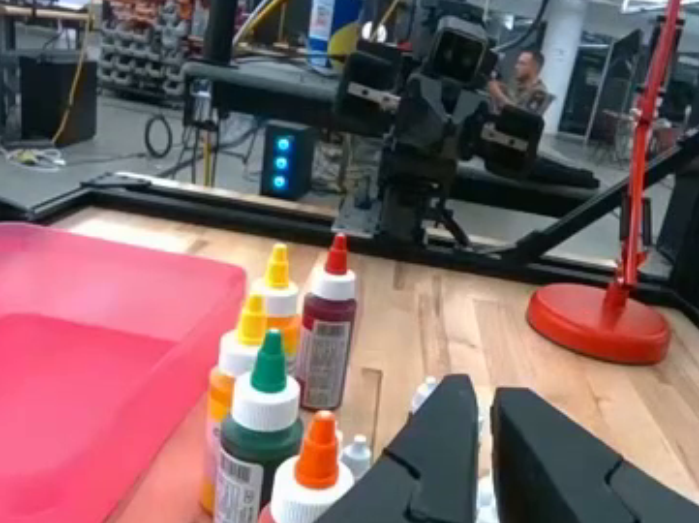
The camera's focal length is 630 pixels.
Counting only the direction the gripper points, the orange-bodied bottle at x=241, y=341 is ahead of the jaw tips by 17.0 centimetres.
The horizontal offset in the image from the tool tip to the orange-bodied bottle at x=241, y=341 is 10.0 centimetres to the left.
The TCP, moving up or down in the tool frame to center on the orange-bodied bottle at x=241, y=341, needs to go 6.4 centimetres down.
